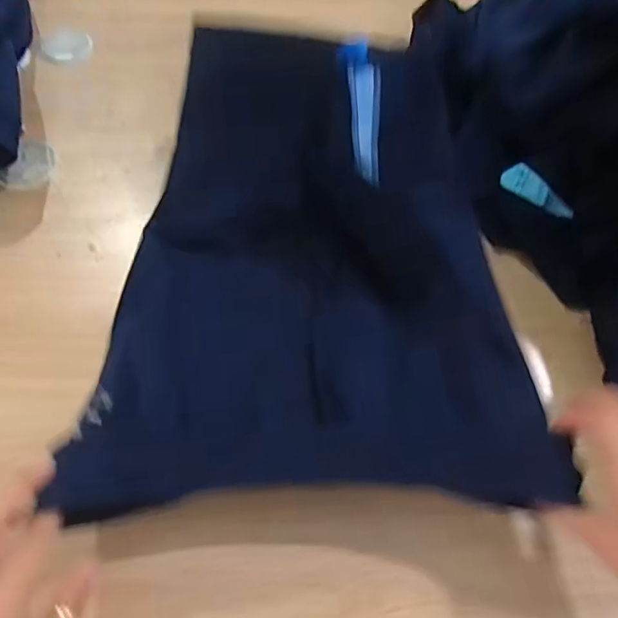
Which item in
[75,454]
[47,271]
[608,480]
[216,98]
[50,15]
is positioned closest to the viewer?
[608,480]

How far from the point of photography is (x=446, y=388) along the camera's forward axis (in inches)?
14.58

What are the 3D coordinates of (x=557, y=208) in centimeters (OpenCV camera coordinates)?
(22.6, -9.1, 46.0)

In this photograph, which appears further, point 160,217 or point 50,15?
point 50,15

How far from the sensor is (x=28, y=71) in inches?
23.99

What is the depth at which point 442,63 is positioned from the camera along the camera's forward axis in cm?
52.9

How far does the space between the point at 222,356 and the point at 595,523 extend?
281mm

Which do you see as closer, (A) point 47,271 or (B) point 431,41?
(A) point 47,271

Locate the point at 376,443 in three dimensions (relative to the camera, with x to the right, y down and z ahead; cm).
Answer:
(5.0, 9.8, 36.8)

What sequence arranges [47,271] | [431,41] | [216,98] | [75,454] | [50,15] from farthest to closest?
1. [50,15]
2. [431,41]
3. [47,271]
4. [216,98]
5. [75,454]

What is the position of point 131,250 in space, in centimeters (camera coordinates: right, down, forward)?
(-17.4, -5.8, 49.5)

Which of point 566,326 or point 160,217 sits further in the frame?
point 160,217

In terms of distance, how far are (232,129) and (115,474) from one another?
29.6 cm

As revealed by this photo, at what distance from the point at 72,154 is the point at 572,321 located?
0.539 meters

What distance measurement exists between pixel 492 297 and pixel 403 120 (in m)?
0.235

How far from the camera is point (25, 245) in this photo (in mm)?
499

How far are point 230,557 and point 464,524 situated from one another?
17.3 centimetres

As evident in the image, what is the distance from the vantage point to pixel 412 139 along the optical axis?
0.533 meters

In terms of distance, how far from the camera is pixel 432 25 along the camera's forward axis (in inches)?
22.53

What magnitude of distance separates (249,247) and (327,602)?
0.296m

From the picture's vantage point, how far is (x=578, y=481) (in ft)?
1.028

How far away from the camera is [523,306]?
1.579 ft

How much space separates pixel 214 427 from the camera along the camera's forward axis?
377 millimetres
